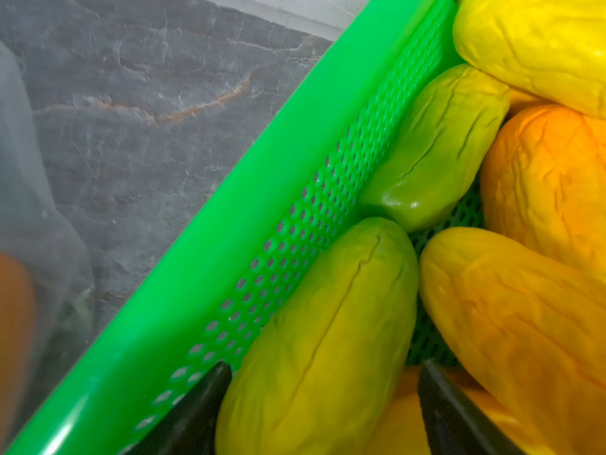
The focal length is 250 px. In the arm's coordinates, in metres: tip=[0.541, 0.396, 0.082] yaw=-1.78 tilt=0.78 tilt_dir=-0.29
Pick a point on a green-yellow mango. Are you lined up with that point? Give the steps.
Green-yellow mango: at (326, 316)
Where the gripper would land if lowered vertically: (332, 373)
Offset right in the picture ≈ -0.004 m
Offset up in the picture ≈ 0.019 m
Picture right, in the arm's axes = (cos(yaw), sin(yaw)) = (cos(-1.78), sin(-1.78)) = (-0.208, -0.978)
Picture up, in the arm's axes = (-sin(yaw), cos(yaw)) = (0.978, -0.208)
Move = offset right · picture right + offset up · picture up = -0.004 · (-0.208, -0.978) + 0.019 · (0.978, -0.208) = (0.019, 0.000) m
Goal = tip + move = (0.541, 0.396) + (0.019, 0.000) = (0.560, 0.396) m
Length of the move = √(0.019² + 0.000²) = 0.019 m
Lined up (within 0.02 m)? 0.019 < 0.02, so yes
